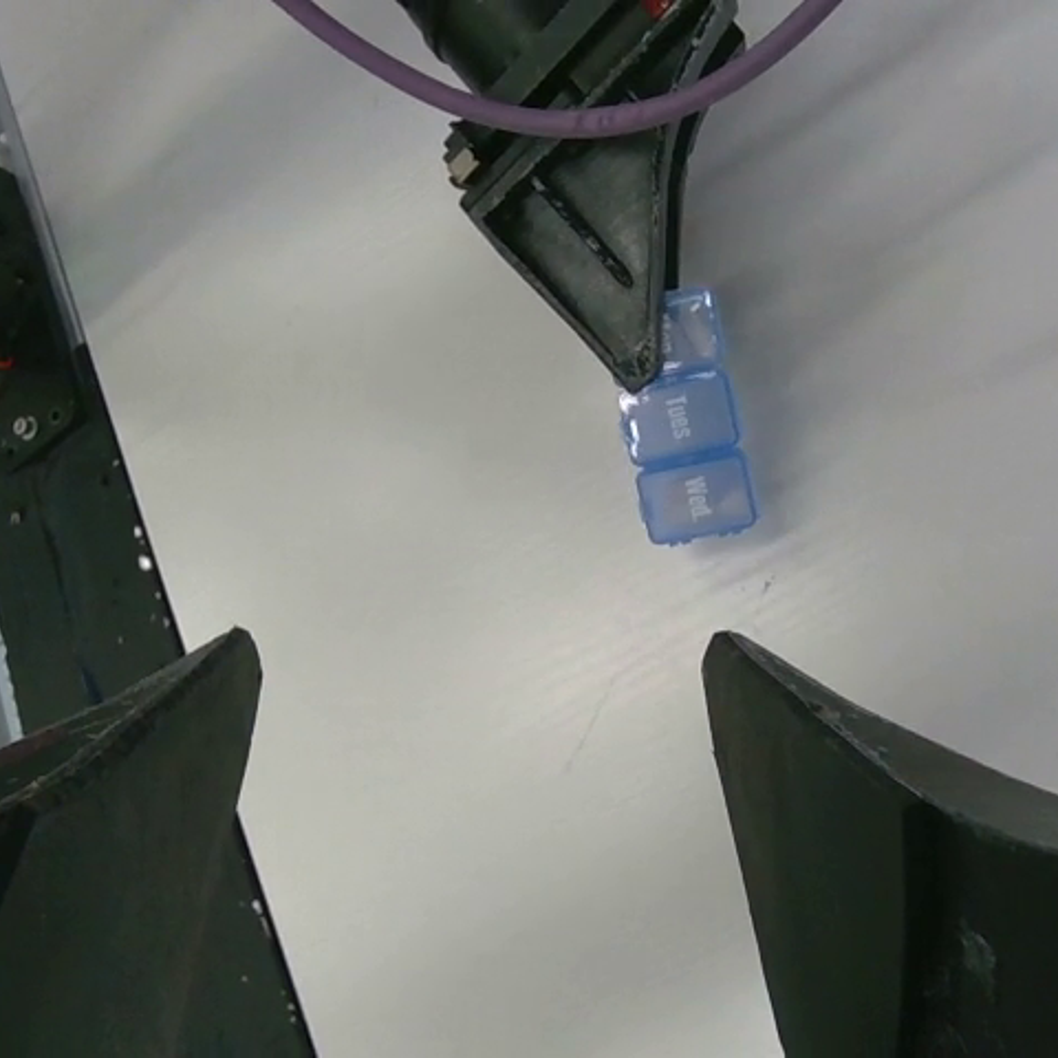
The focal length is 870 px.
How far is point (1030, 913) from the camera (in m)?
0.06
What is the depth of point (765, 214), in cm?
34.1
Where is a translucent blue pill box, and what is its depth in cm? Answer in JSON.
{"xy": [684, 419], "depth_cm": 29.9}
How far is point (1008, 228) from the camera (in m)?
0.30
